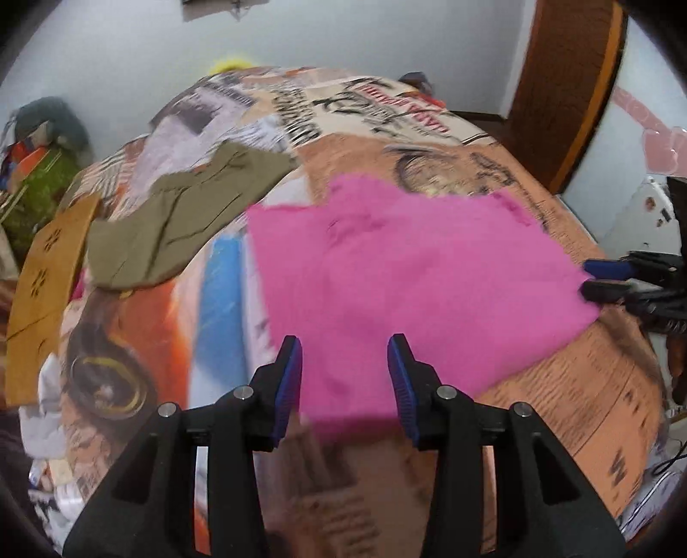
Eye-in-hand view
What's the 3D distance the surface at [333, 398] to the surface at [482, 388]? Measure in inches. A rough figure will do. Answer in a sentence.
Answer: The distance from the surface at [333, 398] to the surface at [482, 388] is 3 in.
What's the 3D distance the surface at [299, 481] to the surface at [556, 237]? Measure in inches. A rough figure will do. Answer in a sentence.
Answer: The distance from the surface at [299, 481] to the surface at [556, 237] is 14 in.
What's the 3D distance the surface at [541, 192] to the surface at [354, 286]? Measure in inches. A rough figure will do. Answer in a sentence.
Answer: The distance from the surface at [541, 192] to the surface at [354, 286] is 15 in.
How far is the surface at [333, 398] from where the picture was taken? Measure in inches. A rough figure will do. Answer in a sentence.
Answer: The surface at [333, 398] sits 4 in from the camera.
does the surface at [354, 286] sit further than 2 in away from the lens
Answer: yes
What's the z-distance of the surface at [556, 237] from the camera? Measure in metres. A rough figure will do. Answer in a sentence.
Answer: From the lens, the surface at [556, 237] is about 0.25 m away.
